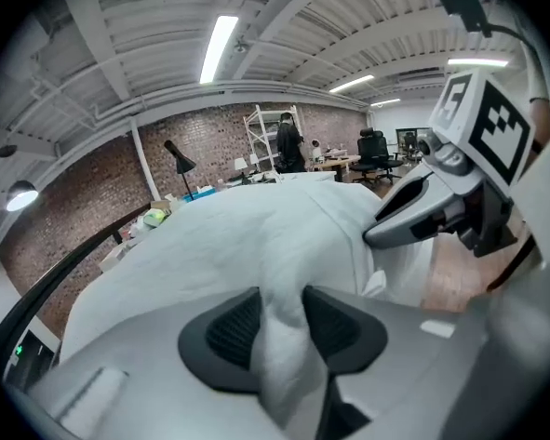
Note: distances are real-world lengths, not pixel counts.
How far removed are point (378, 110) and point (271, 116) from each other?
17.296ft

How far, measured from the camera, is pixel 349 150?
472.8 cm

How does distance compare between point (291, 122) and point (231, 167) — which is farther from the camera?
point (231, 167)

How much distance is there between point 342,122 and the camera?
168.26 inches

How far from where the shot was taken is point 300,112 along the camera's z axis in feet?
10.792

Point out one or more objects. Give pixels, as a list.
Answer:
- pillowcase (277,262)

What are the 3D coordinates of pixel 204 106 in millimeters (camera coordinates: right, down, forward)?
(-1390, -2220, 2146)

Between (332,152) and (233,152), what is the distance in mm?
2810

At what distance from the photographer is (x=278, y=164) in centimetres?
191.7

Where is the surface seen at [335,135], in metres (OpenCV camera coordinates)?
(2.064, -2.905, 4.178)

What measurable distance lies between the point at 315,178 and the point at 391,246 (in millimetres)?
1025

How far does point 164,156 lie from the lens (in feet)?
6.751

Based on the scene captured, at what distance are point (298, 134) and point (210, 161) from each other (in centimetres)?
178.5

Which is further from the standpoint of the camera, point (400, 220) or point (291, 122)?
point (291, 122)

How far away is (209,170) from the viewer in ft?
8.423

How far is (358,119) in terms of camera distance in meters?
4.780

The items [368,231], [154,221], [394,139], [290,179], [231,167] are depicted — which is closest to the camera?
[368,231]

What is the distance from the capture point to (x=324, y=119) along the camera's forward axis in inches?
149.10
